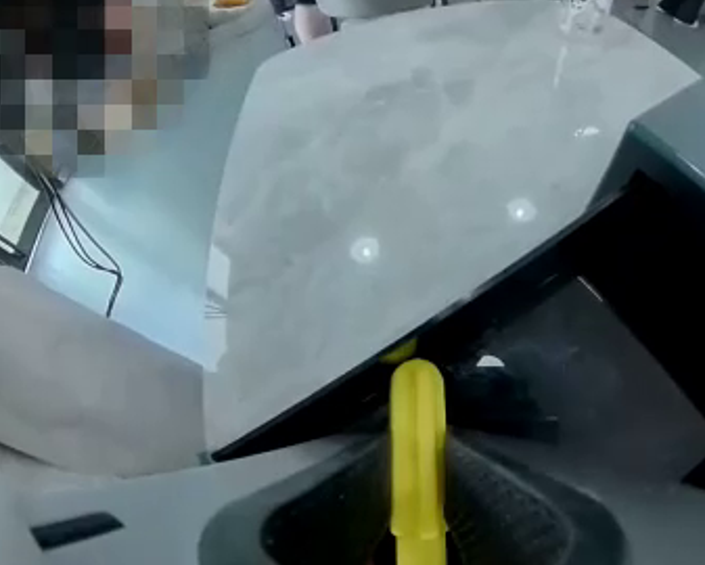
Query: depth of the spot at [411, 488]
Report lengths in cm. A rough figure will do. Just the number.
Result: 10
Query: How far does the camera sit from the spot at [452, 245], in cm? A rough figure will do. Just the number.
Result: 23
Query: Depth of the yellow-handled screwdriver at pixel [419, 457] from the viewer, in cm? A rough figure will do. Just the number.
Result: 10
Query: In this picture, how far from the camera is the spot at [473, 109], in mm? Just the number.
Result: 294
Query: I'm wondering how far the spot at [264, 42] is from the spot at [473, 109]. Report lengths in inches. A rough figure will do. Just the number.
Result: 126
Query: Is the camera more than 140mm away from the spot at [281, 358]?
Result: yes
